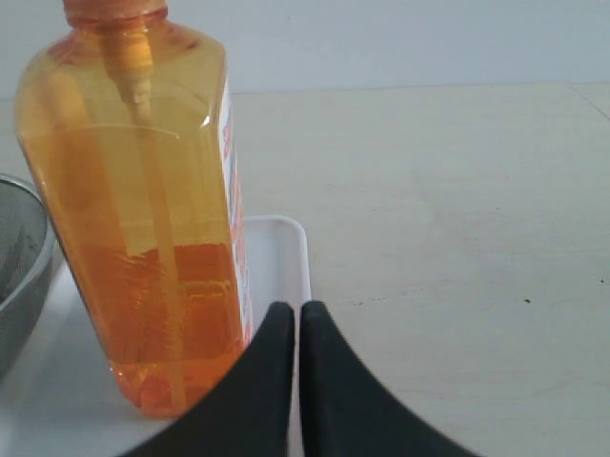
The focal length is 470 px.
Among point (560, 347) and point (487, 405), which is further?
point (560, 347)

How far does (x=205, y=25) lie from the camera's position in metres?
0.60

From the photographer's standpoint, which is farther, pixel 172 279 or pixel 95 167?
pixel 172 279

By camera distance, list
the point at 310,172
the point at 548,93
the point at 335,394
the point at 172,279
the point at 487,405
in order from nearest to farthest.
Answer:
1. the point at 335,394
2. the point at 172,279
3. the point at 487,405
4. the point at 310,172
5. the point at 548,93

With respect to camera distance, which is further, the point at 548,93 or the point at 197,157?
the point at 548,93

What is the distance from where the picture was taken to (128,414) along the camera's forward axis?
283 mm

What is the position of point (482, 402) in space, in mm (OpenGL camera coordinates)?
(107, -115, -284)

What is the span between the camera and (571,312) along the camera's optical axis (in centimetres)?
33.7

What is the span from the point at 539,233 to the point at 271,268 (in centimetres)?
23.3

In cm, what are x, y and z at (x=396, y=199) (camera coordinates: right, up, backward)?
(9.0, 1.0, -45.4)

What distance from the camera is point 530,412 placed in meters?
0.28

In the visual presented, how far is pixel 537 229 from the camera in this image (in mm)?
411

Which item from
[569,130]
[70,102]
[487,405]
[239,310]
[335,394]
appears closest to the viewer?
[335,394]

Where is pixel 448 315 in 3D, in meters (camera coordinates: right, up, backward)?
(0.103, -0.076, -0.338)

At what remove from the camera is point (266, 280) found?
14.51 inches

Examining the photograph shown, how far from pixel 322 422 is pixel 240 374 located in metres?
0.02

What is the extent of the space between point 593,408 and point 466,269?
0.12m

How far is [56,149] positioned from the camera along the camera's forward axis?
173mm

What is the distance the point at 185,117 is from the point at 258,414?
0.428ft

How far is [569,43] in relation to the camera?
0.63 m

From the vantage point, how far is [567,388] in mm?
290

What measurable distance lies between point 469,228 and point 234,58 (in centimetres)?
39.0

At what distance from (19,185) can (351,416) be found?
35.6 cm
